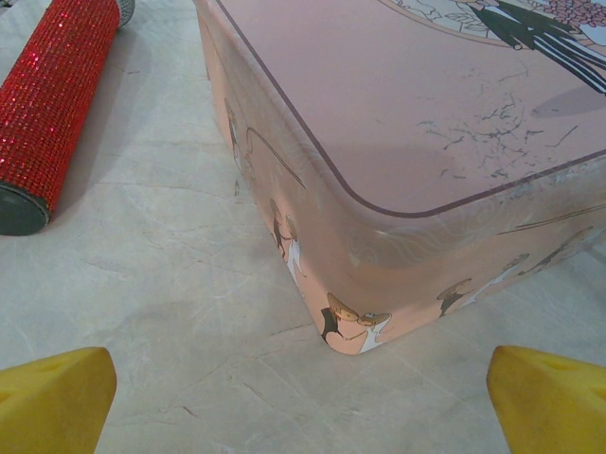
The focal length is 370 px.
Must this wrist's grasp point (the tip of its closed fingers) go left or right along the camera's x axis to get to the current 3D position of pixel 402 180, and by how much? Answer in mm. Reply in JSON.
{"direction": "right", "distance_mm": 23}

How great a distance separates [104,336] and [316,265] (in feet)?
0.302

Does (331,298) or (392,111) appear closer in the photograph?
(392,111)

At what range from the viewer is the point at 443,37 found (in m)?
0.126

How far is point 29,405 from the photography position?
0.066 meters

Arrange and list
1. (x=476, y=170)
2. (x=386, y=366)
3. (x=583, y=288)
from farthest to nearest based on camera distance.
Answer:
(x=583, y=288), (x=386, y=366), (x=476, y=170)

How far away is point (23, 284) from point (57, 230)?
0.029 metres

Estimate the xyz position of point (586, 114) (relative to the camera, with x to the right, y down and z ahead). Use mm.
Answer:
(80, -32, 102)

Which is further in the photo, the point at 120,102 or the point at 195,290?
the point at 120,102

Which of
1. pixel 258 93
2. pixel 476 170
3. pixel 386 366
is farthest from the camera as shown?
pixel 386 366

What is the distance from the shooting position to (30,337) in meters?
0.145

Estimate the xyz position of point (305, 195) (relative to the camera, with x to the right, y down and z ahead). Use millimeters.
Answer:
(2, -9, 107)

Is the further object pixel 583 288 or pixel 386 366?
pixel 583 288

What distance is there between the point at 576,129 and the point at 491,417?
0.101 metres

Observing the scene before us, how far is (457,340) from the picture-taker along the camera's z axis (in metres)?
0.150

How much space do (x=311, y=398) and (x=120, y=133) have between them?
18.2 cm

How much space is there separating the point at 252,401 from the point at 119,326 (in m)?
0.062

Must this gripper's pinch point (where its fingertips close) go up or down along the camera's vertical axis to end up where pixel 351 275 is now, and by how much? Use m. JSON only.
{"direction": "up", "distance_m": 0.022}

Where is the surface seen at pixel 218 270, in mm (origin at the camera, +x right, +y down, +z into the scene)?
(-35, 19, 166)

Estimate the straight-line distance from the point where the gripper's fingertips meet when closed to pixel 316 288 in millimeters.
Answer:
42

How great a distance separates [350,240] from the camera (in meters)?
0.088

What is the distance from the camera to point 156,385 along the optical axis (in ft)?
0.447

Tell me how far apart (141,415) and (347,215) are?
0.107m

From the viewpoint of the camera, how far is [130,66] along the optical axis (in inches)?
10.31

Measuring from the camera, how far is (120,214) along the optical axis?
0.601ft

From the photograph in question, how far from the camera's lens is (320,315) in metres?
0.141

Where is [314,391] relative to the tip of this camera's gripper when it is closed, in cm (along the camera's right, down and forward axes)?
(0.6, 2.5, 4.4)
